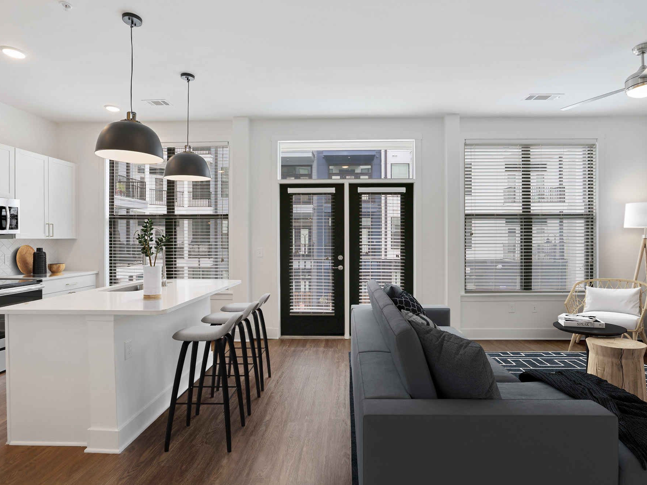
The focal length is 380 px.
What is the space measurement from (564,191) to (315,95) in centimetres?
345

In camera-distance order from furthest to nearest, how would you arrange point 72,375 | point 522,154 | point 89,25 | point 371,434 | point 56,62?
point 522,154 > point 56,62 > point 89,25 > point 72,375 > point 371,434

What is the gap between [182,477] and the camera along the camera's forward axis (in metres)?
2.09

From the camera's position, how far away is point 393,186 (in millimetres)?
5060

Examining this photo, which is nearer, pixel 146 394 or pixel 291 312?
pixel 146 394

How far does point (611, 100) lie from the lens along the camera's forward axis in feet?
13.9

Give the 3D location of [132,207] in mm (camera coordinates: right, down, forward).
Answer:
(-2603, -483, 5291)

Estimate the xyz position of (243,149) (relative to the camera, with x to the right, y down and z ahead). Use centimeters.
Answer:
(-104, -121, 500)

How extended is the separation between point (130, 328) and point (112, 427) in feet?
1.95

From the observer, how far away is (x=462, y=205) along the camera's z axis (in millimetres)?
4893

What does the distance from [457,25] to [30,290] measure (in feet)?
15.4

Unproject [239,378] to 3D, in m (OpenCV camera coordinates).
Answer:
(-0.57, 0.92, 2.59)

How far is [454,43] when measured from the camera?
305cm

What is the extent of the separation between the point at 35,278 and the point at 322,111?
3.77 m

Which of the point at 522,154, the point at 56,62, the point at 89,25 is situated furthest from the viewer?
the point at 522,154

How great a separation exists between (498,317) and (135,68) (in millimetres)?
4958

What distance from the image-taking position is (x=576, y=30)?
283 centimetres

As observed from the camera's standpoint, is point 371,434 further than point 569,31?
No

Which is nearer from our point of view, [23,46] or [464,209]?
[23,46]

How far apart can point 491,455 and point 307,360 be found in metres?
2.91

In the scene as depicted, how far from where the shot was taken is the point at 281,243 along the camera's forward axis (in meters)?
5.18

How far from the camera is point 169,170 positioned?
343 centimetres

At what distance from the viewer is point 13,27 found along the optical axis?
2.89 metres
